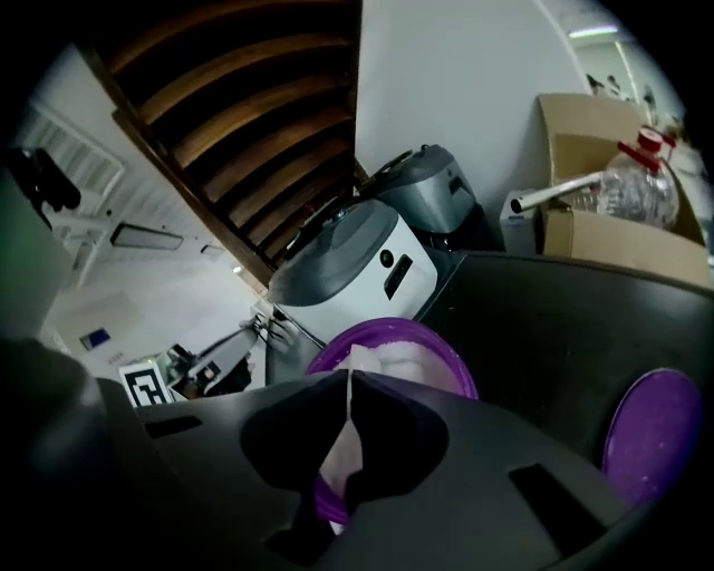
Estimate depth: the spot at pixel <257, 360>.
257.9 centimeters
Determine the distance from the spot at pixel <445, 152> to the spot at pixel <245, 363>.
114.9 centimeters
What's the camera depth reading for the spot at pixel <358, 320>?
43.5 centimeters
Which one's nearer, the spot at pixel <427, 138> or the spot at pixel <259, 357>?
the spot at pixel <427, 138>
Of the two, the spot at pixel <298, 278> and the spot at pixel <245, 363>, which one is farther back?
the spot at pixel <298, 278>
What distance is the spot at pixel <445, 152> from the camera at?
67.7 centimeters
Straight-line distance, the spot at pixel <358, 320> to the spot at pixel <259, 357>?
303.0 centimeters
